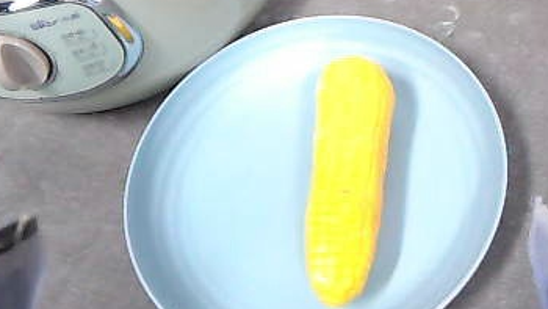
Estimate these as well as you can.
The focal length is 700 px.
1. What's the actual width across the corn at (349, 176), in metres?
0.037 metres
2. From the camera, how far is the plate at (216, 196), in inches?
15.3 inches
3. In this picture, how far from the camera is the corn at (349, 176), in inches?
13.3 inches
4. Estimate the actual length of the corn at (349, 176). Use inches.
5.1 inches
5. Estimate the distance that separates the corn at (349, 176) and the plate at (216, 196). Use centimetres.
8.8 centimetres
